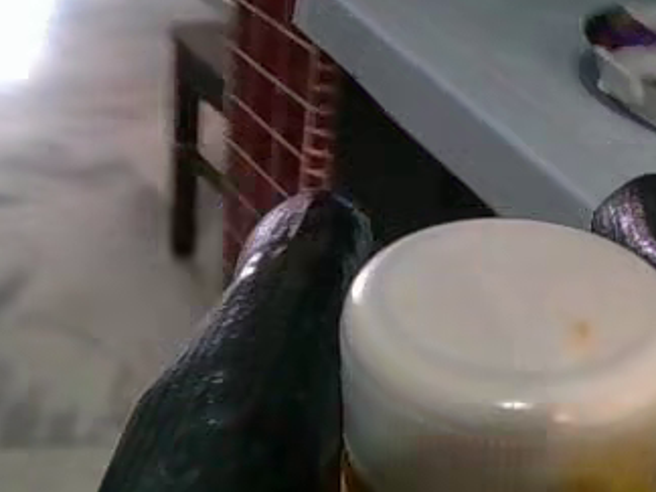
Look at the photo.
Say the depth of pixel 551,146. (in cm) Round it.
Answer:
37 centimeters
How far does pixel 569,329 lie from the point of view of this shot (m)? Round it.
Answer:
0.06 meters
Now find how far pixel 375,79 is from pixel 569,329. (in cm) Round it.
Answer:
43 centimeters
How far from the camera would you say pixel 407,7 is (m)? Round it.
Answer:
0.51 meters
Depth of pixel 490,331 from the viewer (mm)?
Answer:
63 millimeters
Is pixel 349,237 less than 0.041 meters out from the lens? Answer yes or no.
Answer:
no
